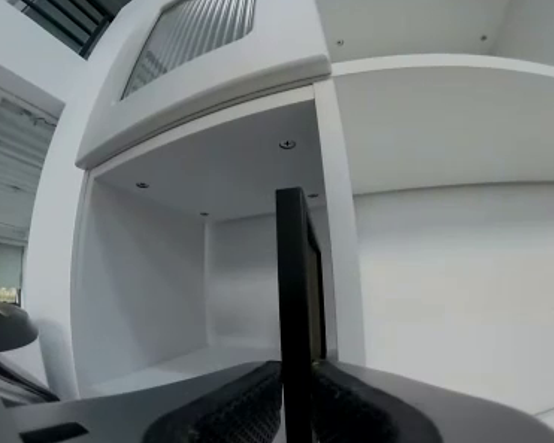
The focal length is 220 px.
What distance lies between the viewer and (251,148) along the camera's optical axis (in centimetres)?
21.0

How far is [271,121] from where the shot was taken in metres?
0.17

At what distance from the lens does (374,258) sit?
0.33 metres

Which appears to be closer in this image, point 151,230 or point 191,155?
point 191,155

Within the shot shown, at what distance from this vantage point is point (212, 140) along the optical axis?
196mm

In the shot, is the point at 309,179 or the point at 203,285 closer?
the point at 309,179

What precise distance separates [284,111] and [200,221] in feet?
0.99

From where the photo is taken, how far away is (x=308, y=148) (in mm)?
210

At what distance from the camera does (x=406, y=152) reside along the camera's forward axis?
237 millimetres

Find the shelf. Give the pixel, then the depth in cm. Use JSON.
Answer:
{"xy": [481, 81], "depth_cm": 12.4}

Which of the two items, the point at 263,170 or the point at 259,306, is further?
the point at 259,306

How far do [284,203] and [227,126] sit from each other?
0.335ft

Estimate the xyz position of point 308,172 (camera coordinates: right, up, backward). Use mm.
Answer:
(35, 57, -255)

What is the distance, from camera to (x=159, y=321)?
28.5 cm

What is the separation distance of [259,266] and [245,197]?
0.13 meters

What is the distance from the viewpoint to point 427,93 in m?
0.15

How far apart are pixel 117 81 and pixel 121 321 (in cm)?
30.8

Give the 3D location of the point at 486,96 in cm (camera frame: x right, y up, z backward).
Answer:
(17.4, 11.5, -13.7)
